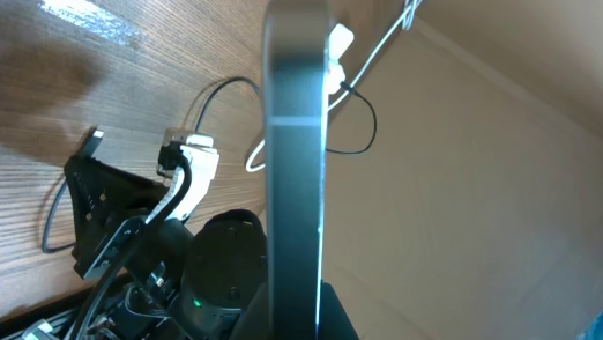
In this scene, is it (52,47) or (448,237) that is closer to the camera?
(52,47)

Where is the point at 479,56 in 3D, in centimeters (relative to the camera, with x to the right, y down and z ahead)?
(43.1, -27.5, 90.6)

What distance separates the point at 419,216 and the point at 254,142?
53.7cm

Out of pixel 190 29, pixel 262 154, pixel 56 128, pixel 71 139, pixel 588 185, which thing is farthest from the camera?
pixel 588 185

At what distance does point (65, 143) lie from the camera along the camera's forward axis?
309mm

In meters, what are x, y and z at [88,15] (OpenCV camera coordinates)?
(-0.145, -0.105, 0.250)

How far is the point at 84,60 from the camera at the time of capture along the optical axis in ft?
0.891

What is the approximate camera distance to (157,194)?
31.2cm

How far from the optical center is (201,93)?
1.393ft

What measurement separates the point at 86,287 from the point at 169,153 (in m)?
0.348

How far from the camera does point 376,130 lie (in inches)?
39.18

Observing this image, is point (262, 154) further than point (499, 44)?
No

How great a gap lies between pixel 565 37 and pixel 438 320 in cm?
72.0

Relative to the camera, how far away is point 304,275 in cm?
6.1

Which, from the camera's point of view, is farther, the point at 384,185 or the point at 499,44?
the point at 384,185

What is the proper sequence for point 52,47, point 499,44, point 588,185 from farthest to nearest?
1. point 588,185
2. point 499,44
3. point 52,47

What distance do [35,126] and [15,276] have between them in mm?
196

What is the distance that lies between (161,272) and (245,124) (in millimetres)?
332

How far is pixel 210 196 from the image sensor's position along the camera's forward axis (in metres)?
0.665

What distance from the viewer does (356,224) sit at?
1017mm

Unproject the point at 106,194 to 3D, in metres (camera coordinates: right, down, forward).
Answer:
(-0.157, 0.020, 0.298)

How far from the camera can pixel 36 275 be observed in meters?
0.400

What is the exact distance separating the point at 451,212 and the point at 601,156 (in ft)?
1.207
